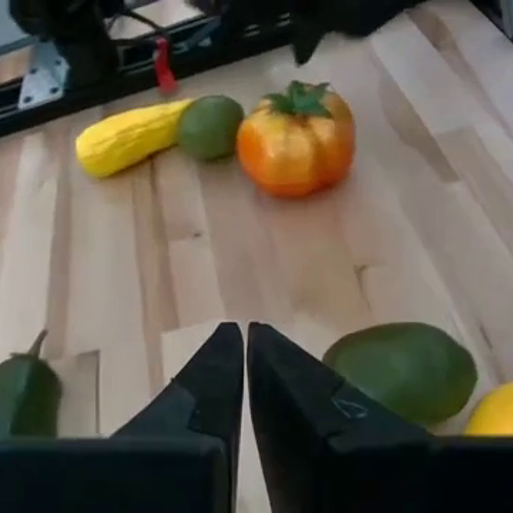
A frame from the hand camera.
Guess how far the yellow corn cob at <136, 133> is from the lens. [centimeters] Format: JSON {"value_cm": 38.6}
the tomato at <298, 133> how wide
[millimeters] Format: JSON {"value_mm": 79}
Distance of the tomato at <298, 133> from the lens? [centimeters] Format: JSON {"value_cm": 30.0}
